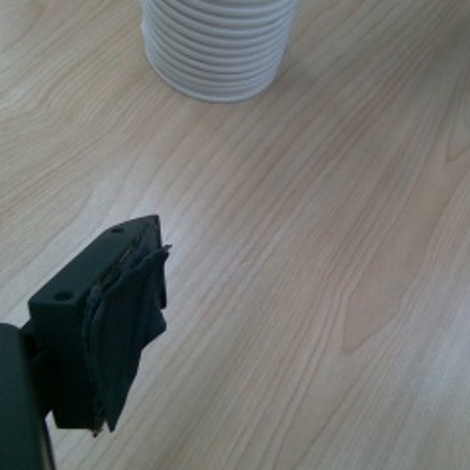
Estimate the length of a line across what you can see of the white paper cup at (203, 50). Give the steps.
Real size ≈ 6.8 cm
Edge pixels: (145, 50), (282, 50)
Apparent size = 282 - 145 = 137 px
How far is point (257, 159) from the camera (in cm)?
21.1
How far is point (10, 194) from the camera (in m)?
0.176
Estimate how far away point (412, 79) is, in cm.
25.9
